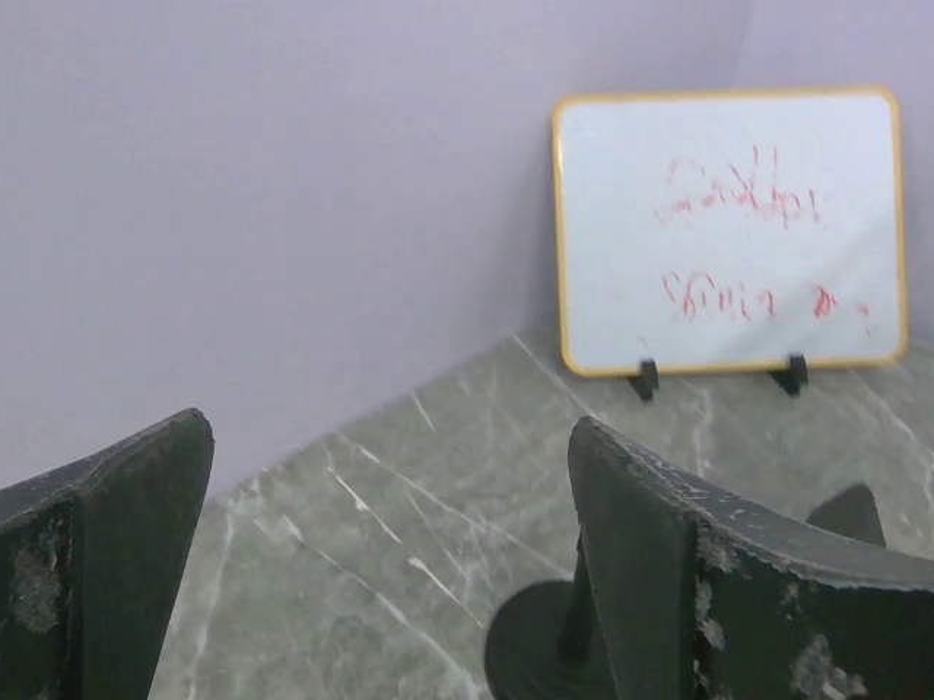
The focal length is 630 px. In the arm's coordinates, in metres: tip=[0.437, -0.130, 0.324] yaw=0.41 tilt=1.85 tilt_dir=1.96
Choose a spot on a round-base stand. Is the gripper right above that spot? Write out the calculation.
Round-base stand: pixel (531, 671)
Going straight down, the gripper lands: below the image
Gap right in the image ≈ 0.065 m
Gap up in the image ≈ 0.102 m
Image right, in the arm's axes = (cos(yaw), sin(yaw)) = (cos(0.41), sin(0.41)) = (0.917, 0.399)
Image up, in the arm's axes = (-sin(yaw), cos(yaw)) = (-0.399, 0.917)
Move = gap right · image right + gap up · image up = 0.065 · (0.917, 0.399) + 0.102 · (-0.399, 0.917) = (0.019, 0.119) m
New position = tip + move = (0.437, -0.130) + (0.019, 0.119) = (0.456, -0.011) m
Length of the move = √(0.019² + 0.119²) = 0.121 m
Lined up (within 0.02 m)? 0.121 ≥ 0.02, so no
